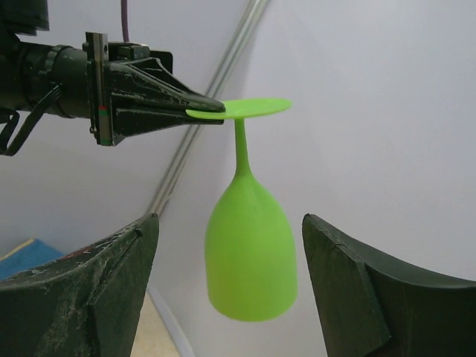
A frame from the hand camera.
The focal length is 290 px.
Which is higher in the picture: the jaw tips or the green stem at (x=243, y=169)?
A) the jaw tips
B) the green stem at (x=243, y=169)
B
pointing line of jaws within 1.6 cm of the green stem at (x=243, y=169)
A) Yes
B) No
B
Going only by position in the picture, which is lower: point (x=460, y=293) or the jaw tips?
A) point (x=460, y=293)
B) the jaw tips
A
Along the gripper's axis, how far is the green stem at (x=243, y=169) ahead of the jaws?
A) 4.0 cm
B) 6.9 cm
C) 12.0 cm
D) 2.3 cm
B
